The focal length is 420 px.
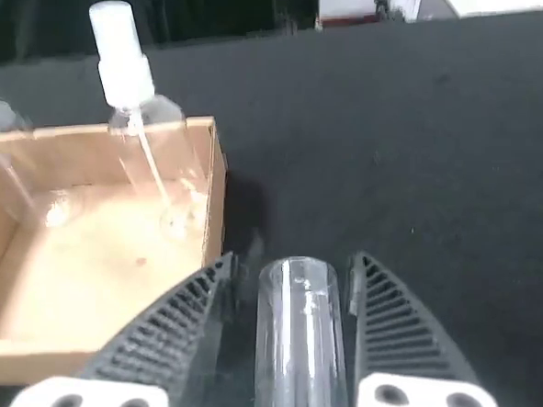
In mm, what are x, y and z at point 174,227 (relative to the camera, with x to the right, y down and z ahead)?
(-63, 15, 269)

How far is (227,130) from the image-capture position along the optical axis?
1.040ft

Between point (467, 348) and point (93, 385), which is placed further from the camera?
point (467, 348)

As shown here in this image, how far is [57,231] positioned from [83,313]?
0.222 feet

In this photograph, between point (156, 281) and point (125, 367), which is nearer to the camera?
point (125, 367)

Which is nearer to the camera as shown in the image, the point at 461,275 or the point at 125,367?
the point at 125,367

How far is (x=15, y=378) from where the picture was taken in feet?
0.71

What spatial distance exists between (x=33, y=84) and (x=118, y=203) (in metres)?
0.19

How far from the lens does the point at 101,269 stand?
0.849 feet

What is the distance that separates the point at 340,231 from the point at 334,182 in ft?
0.13

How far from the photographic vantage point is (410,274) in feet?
0.77

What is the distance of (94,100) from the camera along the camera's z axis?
0.36m

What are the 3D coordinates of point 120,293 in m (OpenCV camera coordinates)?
(-0.089, 0.053, 0.248)

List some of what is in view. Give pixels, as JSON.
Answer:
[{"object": "clear bottle", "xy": [296, 345]}]

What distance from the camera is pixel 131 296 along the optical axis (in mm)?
246

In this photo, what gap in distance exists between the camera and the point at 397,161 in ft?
0.92

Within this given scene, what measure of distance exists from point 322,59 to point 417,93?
0.284ft

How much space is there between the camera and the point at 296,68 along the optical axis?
0.35 metres
